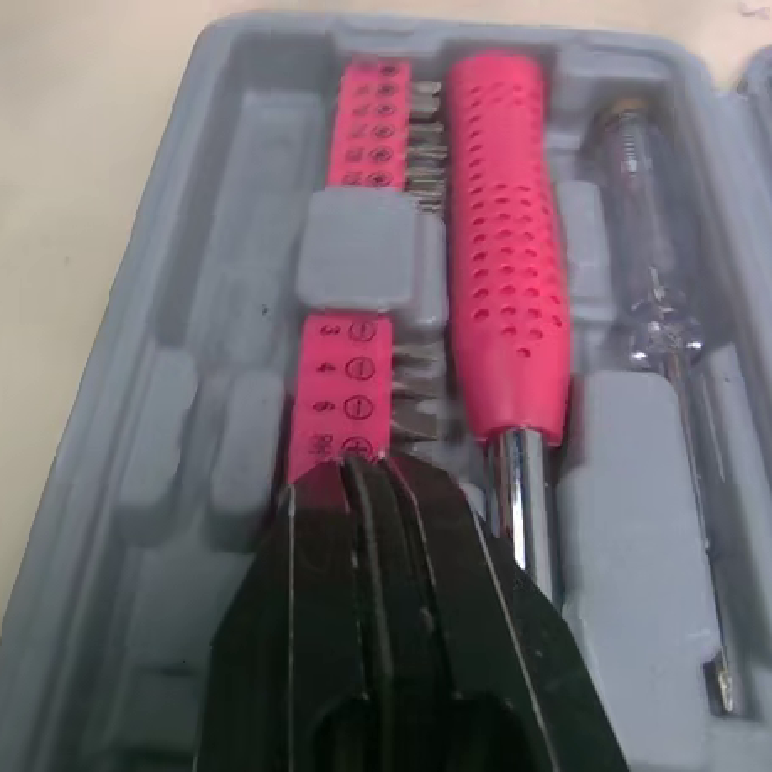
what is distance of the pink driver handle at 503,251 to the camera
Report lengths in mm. The depth is 127mm.
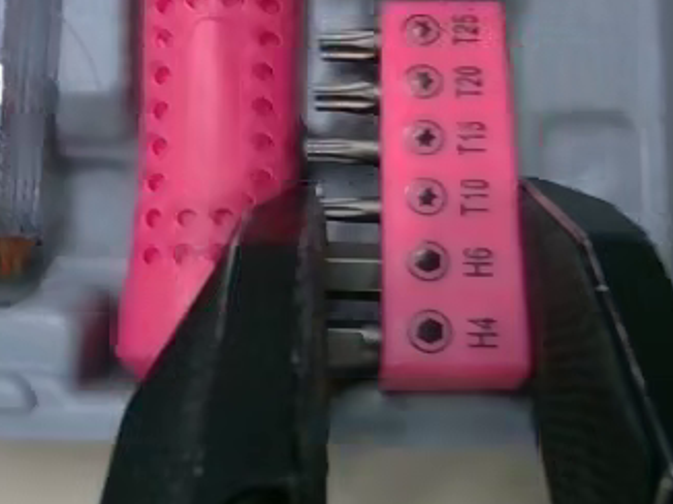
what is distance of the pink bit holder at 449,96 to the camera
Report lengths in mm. The depth is 97mm.
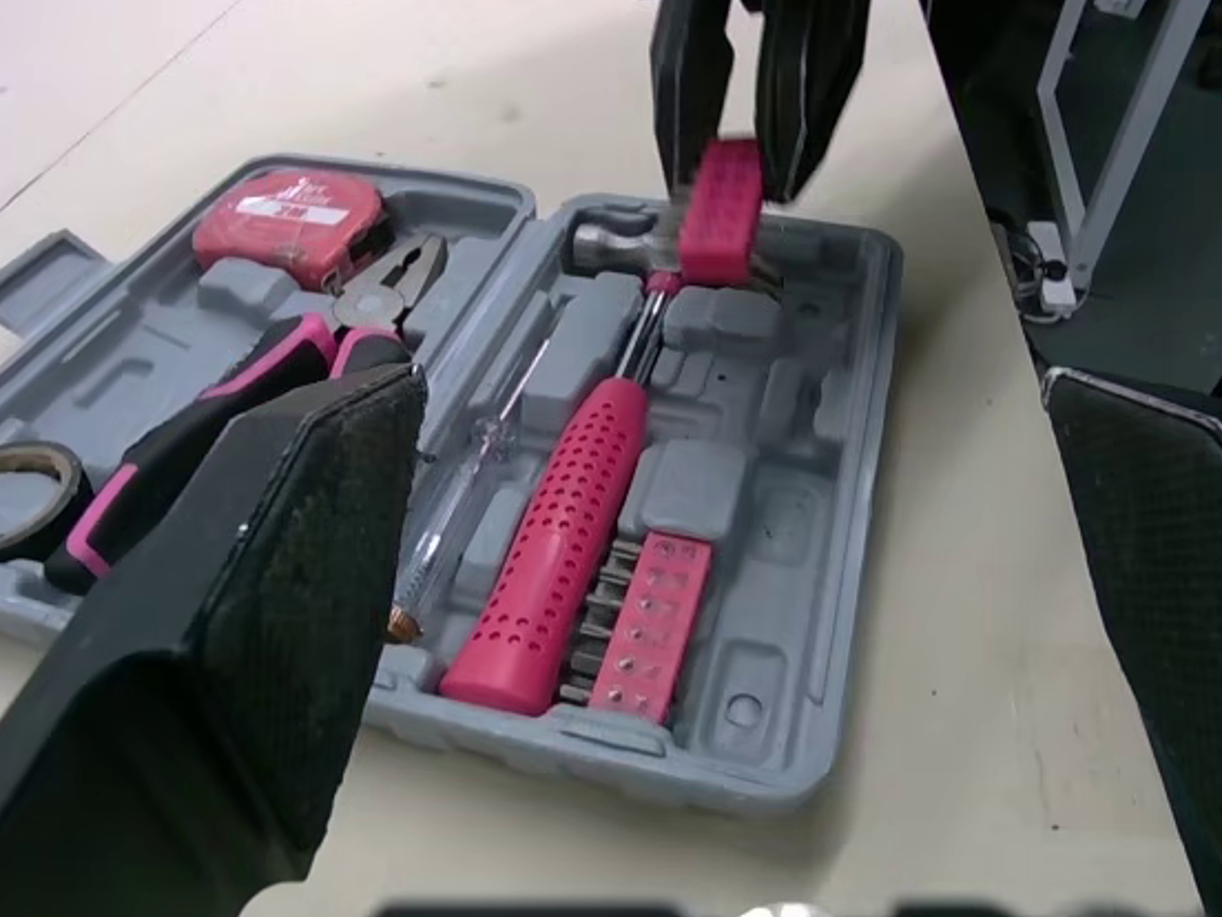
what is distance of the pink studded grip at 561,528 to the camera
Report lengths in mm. The depth is 206mm.
